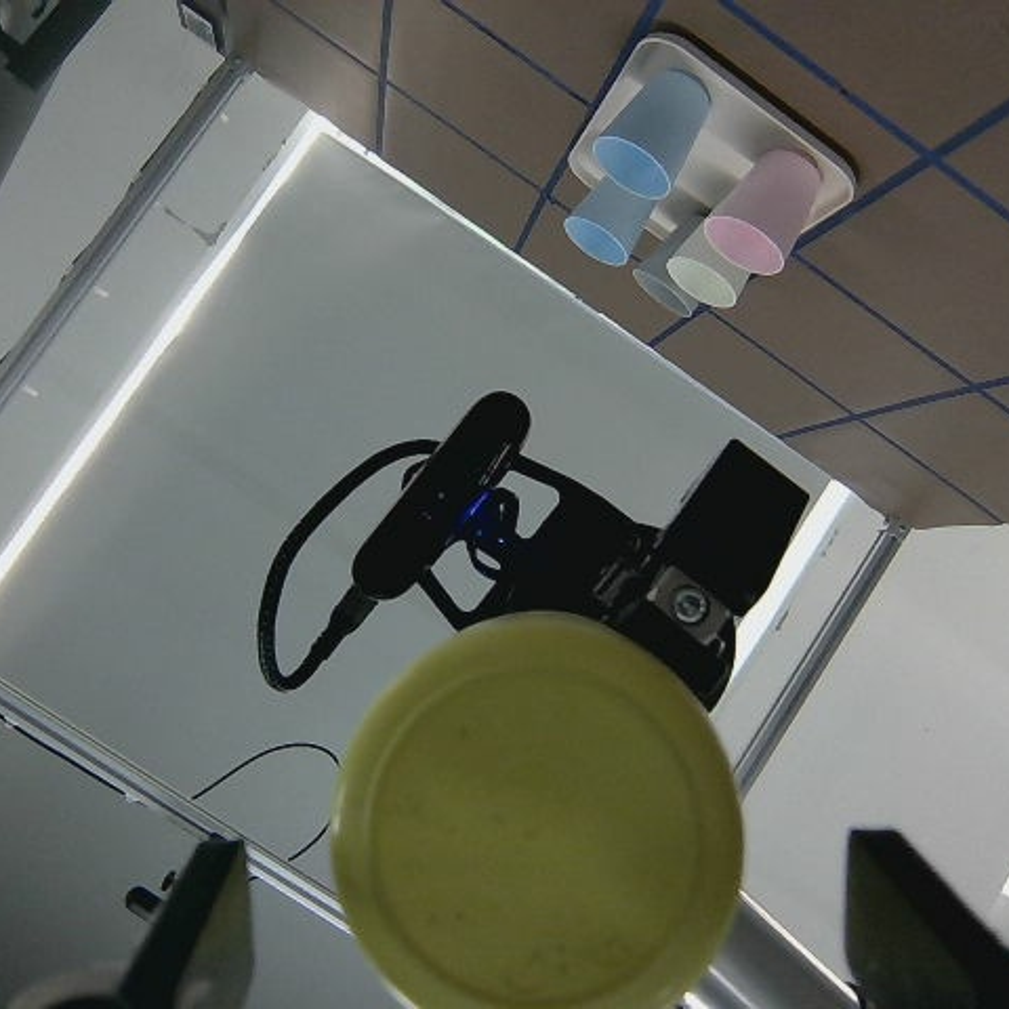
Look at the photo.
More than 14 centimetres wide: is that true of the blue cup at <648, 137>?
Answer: No
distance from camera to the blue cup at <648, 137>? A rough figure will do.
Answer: Approximately 0.80 metres
